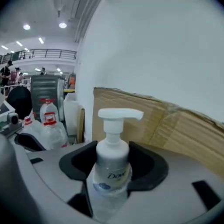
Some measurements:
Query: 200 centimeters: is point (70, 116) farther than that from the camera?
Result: No.
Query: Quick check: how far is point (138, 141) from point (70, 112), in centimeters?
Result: 90.8 centimeters.
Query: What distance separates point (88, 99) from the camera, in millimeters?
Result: 521 millimeters.
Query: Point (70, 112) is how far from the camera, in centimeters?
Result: 80.3 centimeters.
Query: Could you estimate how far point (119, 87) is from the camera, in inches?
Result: 7.4 inches.
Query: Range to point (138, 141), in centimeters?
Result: 11.6 centimeters.
